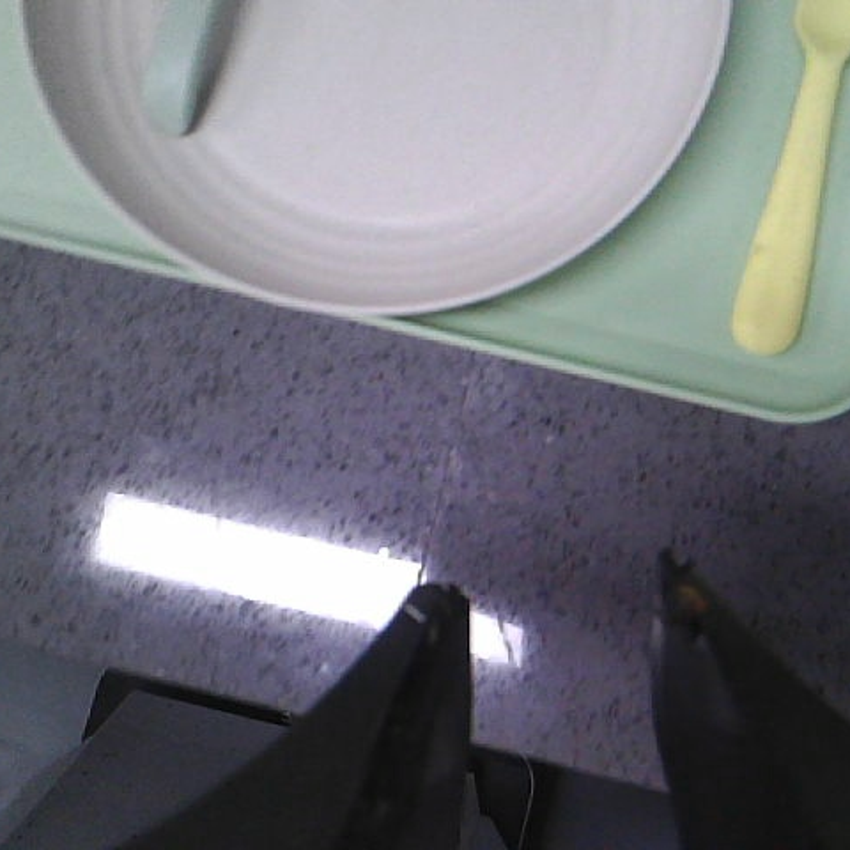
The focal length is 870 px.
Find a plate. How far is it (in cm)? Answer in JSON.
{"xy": [392, 154], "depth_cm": 30.2}
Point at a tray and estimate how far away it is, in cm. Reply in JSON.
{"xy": [636, 310], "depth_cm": 29.7}
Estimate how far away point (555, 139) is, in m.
0.303
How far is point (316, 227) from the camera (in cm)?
29.8
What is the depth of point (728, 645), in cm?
9.2
